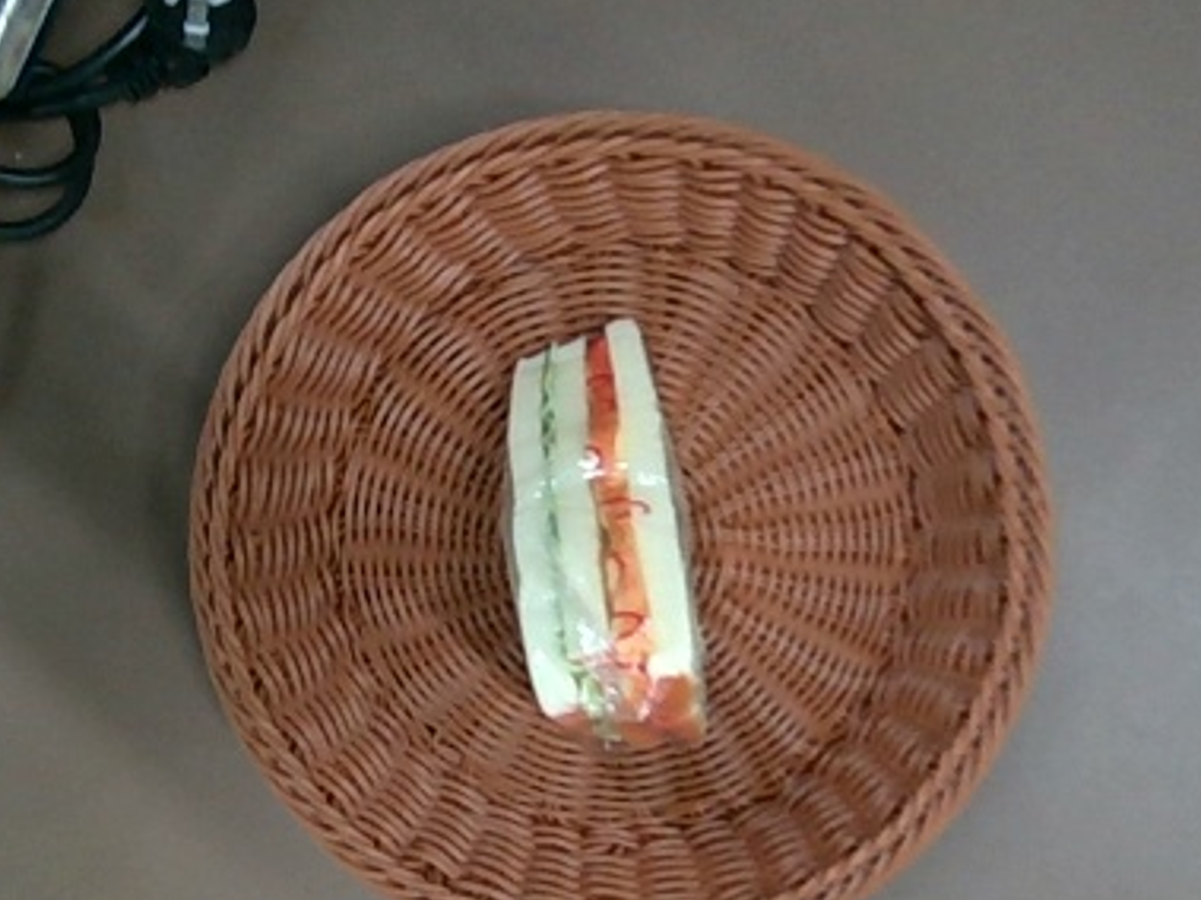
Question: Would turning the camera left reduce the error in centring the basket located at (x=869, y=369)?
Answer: no

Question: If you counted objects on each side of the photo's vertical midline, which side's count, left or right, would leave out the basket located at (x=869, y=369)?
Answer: left

